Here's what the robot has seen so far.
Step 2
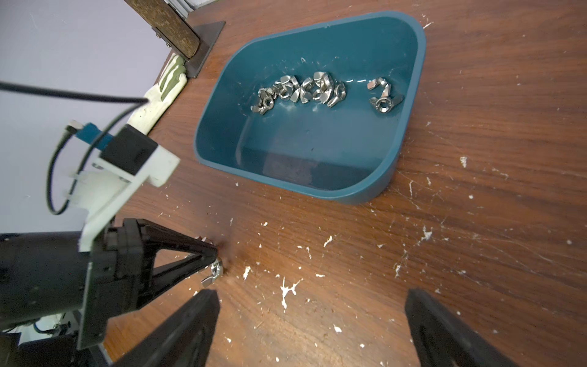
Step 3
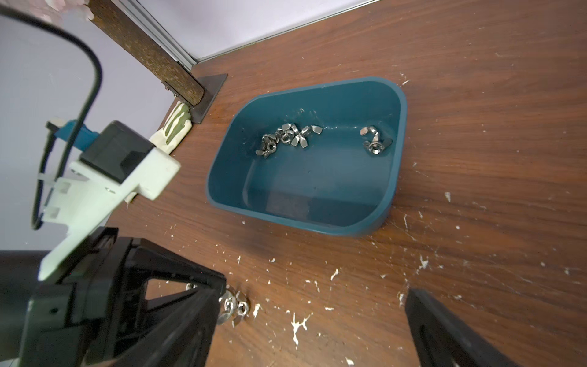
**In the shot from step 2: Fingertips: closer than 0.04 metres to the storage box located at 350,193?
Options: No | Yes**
No

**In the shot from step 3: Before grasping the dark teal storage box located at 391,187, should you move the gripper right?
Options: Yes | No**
Yes

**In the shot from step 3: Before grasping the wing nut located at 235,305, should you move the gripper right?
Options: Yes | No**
No

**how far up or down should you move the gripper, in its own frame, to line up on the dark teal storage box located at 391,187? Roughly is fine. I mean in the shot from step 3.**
Up: 0.01 metres

